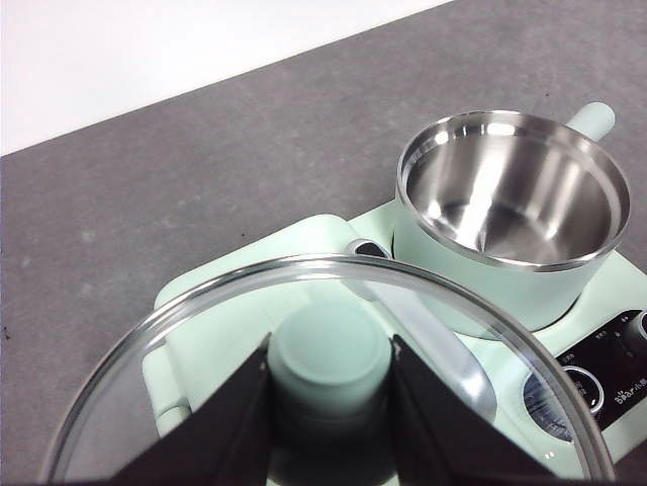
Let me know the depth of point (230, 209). The camera is separated from point (230, 209) by 51.3 centimeters.
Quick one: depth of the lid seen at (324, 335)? Looking through the camera, the lid seen at (324, 335) is about 10.0 centimeters away.
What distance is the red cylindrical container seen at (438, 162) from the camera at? I can't find the red cylindrical container in this picture.
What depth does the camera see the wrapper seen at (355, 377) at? I can't find the wrapper in this picture.
